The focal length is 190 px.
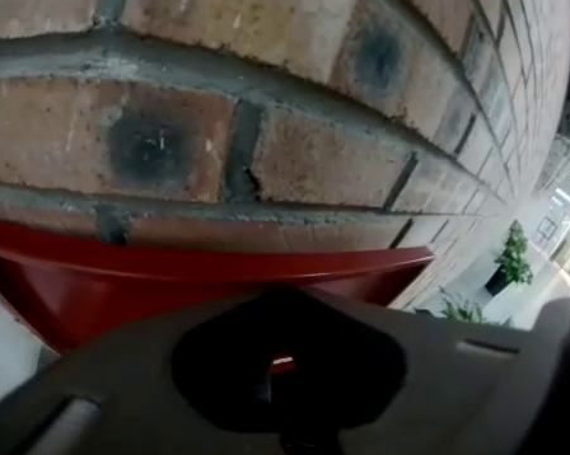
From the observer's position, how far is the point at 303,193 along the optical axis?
10.7 cm

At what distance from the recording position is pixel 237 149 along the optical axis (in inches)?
3.00

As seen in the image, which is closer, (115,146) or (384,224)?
(115,146)

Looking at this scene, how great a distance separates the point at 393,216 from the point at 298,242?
0.098 meters

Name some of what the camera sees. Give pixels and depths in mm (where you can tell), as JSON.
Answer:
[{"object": "red fire extinguisher box", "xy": [132, 284]}, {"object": "brick wall", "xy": [260, 65], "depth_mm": 55}]

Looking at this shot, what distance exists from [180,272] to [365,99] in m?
0.142

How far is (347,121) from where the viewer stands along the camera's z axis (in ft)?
0.274

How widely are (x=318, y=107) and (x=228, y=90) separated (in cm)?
4.0

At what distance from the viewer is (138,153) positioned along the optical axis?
6.2 centimetres

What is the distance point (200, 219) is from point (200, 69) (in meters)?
0.070

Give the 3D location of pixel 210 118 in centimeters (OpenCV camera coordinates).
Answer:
(-2.9, -4.1, 6.3)

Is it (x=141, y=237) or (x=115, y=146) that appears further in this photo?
(x=141, y=237)

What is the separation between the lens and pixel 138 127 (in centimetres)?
5.5

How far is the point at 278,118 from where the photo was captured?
0.072 meters

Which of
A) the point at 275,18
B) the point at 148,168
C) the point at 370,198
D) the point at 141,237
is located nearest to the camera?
the point at 275,18

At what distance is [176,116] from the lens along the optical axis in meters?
0.058

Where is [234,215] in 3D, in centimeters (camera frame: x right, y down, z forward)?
(-2.7, -0.6, 10.2)

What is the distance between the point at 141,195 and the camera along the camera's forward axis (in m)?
0.075
